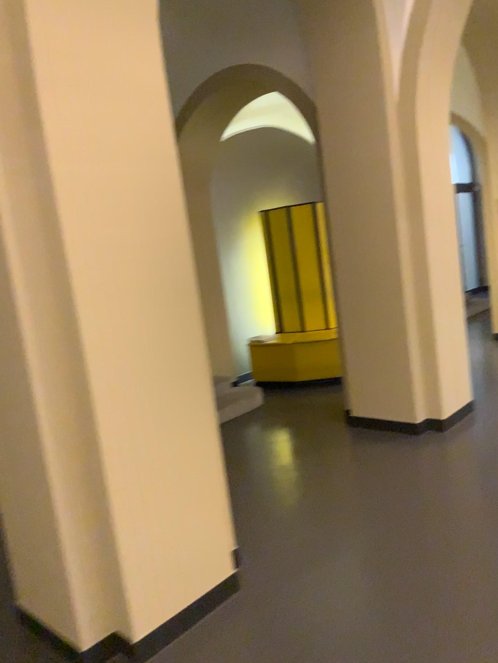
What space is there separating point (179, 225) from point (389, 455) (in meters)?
2.26

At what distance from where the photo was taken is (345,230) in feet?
13.4

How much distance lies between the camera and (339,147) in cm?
399

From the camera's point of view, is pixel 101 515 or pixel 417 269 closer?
pixel 101 515

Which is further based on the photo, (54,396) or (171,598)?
(171,598)

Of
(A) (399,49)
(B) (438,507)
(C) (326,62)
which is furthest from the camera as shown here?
(C) (326,62)

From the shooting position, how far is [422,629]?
203 cm

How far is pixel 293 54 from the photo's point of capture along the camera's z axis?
172 inches

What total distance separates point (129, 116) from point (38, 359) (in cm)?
95

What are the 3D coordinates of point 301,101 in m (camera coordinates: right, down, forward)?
(0.42, -1.78, 4.39)

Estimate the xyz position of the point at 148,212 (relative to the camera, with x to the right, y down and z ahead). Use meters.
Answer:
(-0.38, -0.42, 2.10)

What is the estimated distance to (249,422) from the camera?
487 cm

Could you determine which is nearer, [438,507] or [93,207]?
[93,207]

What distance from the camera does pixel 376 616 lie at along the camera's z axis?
6.95 ft

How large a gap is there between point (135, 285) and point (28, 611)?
1620mm

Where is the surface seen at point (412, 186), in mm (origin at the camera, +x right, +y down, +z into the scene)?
(1128, -946, 3793)

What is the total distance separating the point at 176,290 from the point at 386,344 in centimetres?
226

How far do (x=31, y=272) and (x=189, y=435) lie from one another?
2.87 feet

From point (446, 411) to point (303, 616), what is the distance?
2.26 meters

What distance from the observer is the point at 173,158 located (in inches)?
85.9

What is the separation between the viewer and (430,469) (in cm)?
335

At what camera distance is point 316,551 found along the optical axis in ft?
8.61

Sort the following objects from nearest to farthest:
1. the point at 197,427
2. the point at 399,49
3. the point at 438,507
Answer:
the point at 197,427, the point at 438,507, the point at 399,49
